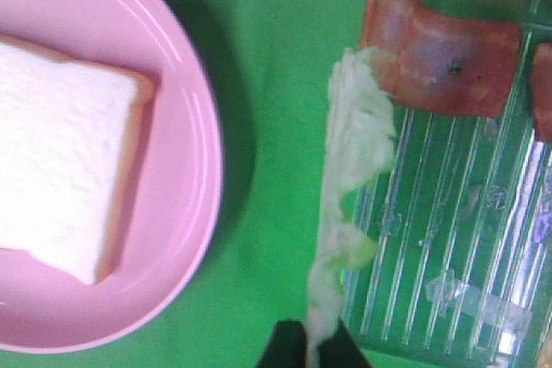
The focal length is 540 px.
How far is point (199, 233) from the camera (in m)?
0.263
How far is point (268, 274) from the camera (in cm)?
28.6
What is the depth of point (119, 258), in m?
0.285
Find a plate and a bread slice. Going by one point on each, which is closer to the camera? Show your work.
Plate: pixel (14, 303), depth ≈ 29.3 cm
Bread slice: pixel (48, 123), depth ≈ 25.3 cm
Compare the depths: 25.3 < 29.3
Closer: bread slice
